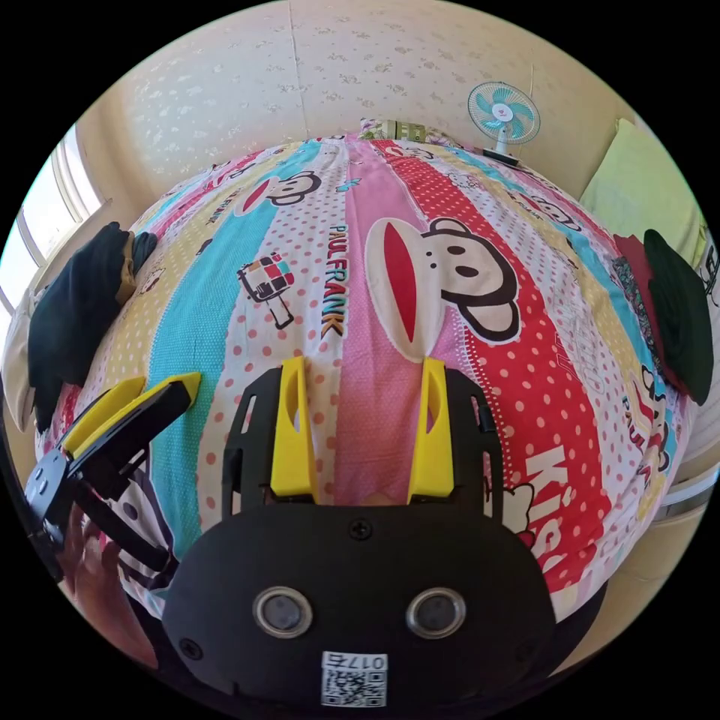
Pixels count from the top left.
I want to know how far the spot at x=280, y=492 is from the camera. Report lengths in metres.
0.059 m

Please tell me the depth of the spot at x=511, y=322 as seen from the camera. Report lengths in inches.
6.5 in

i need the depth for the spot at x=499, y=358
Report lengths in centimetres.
15.2 cm

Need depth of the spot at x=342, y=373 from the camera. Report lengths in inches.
6.1 in

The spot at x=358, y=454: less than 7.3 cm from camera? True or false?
false

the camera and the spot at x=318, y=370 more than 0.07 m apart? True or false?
true

